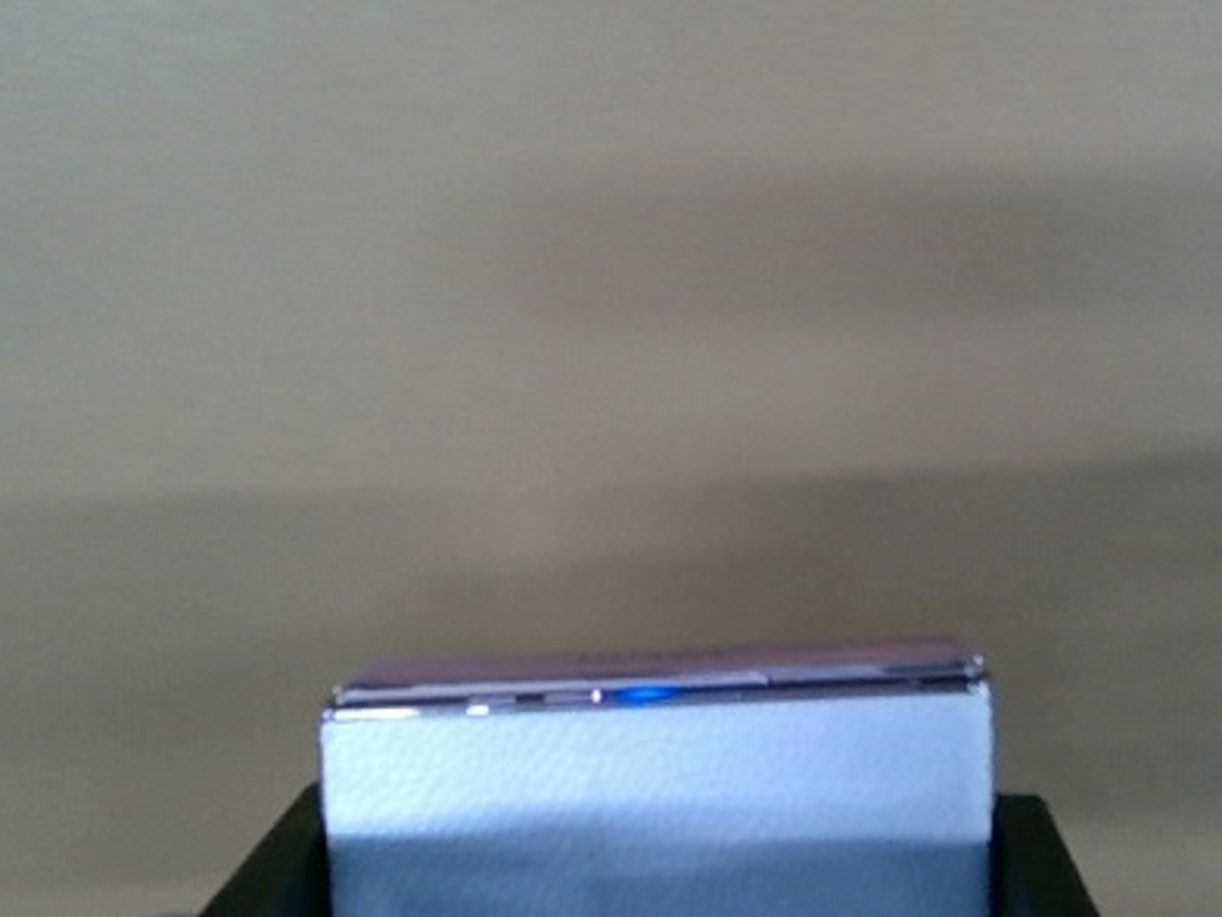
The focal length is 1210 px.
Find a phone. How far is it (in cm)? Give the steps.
Location: (657, 890)
Opposite edges: (333, 908), (985, 886)
Size in the image = √((985 − 333)² + (908 − 886)²) = 652 px
Physical size ≈ 7.4 cm
Depth = focal length × physical size ÷ size in the image = 1210 × 7.4 ÷ 652 = 13.7 cm
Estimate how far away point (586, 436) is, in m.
0.264
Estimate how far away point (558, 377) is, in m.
0.260
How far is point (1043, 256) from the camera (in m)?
0.265
